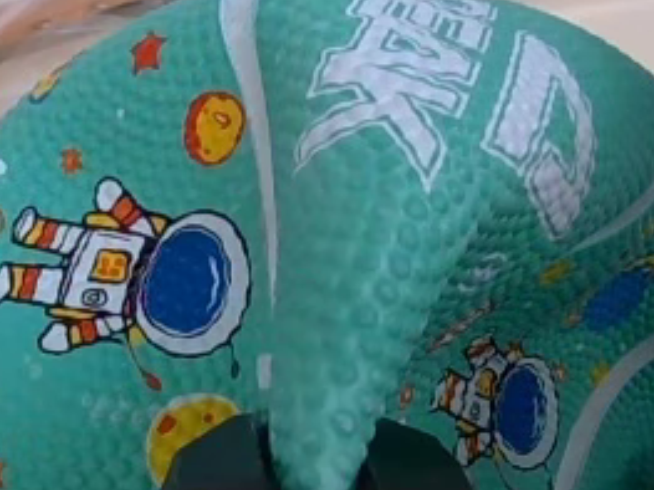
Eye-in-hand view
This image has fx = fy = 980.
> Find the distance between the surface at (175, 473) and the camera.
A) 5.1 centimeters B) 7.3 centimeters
B) 7.3 centimeters
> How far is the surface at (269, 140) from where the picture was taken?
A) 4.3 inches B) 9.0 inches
A) 4.3 inches
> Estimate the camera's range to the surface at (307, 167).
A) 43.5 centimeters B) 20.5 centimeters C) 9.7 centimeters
C) 9.7 centimeters
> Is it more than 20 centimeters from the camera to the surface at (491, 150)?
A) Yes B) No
B) No
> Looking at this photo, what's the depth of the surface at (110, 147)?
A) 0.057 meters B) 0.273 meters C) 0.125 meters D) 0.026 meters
C) 0.125 meters
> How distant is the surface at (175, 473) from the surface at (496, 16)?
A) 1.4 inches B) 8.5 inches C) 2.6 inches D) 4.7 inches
C) 2.6 inches
